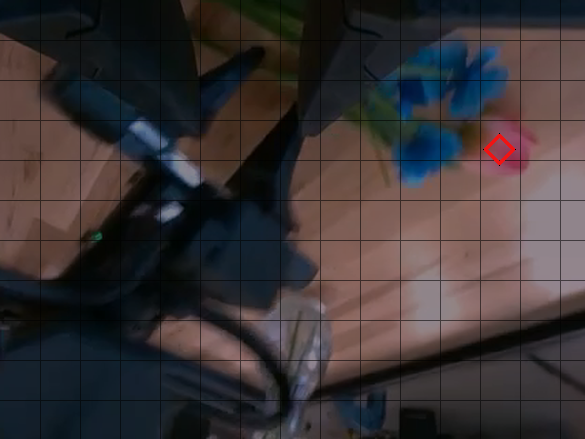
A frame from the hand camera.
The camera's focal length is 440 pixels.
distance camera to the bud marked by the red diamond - 246 millimetres.
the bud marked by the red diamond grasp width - 42 millimetres.
